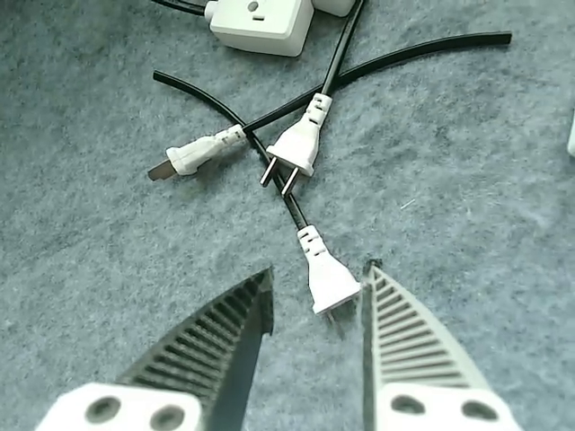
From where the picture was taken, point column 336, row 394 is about 175 mm away.
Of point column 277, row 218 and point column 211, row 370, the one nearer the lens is point column 211, row 370.
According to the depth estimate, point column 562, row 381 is 151 mm from the camera.
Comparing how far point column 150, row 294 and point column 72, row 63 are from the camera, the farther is point column 72, row 63.
